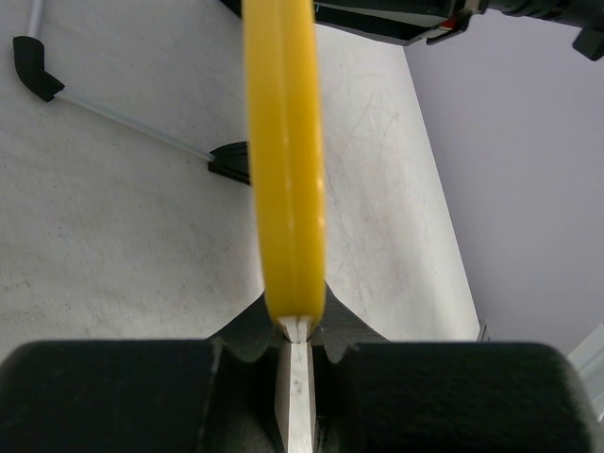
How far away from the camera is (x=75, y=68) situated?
0.18 metres

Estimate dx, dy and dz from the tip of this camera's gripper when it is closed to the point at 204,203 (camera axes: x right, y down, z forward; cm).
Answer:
(-5.9, -3.5, 7.5)

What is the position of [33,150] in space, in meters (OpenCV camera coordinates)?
(-0.113, -0.034, 0.153)

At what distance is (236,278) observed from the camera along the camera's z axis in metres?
0.23

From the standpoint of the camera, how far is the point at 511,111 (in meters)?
0.75

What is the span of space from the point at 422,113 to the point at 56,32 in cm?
79.2

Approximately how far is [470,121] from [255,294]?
0.73 meters

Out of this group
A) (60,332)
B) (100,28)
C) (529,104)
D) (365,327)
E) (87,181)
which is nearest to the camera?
(365,327)

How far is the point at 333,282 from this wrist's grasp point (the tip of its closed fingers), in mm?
185

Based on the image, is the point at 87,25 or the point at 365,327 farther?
the point at 87,25

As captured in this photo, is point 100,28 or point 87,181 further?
point 100,28

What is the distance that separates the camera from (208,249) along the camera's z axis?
0.719ft

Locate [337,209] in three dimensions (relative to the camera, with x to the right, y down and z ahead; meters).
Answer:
(0.033, -0.022, 0.369)

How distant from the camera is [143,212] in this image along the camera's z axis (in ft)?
0.62

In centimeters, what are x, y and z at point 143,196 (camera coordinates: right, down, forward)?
(-8.3, -1.9, 19.1)

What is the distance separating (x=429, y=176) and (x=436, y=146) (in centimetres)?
13.9

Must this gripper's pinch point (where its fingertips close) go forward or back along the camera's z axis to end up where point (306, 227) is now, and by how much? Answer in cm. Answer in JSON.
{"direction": "back", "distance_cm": 8.9}

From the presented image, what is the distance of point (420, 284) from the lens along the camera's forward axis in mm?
533

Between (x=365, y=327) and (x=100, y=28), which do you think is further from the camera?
(x=100, y=28)

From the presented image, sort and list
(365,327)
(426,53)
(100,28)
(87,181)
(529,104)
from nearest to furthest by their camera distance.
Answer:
1. (365,327)
2. (87,181)
3. (100,28)
4. (529,104)
5. (426,53)

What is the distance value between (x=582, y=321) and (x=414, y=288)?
1.596 ft

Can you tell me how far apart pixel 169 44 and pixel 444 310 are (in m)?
0.55

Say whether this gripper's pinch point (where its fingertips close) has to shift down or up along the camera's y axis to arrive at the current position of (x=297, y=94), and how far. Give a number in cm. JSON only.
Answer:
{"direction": "up", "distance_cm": 3.8}

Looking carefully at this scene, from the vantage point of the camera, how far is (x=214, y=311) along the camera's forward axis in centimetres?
21.2

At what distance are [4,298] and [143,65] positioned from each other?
0.14m

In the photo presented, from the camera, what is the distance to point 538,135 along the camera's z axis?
0.74 m

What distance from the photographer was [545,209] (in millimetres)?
749
